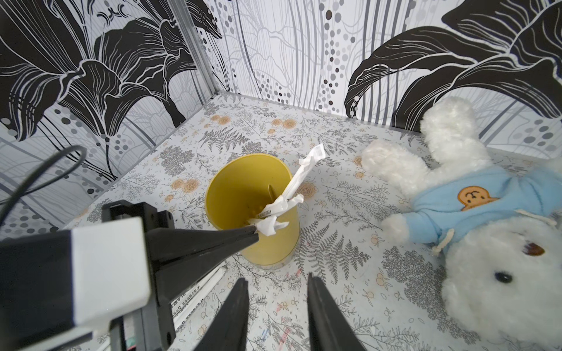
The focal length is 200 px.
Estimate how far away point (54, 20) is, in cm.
41.8
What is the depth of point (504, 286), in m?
0.209
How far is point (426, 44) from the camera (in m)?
0.373
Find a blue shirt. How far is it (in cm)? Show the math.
Pixel: (483, 198)
Edges: (476, 172), (490, 221)
Apparent span = √((490 - 476)² + (221 - 172)²) = 51 px
Actual span ≈ 6.6 cm
Distance from the camera = focal length · actual span / apparent span = 200 · 6.6 / 51 = 25.9 cm
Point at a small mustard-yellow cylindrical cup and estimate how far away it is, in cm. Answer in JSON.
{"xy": [246, 185], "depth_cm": 31.8}
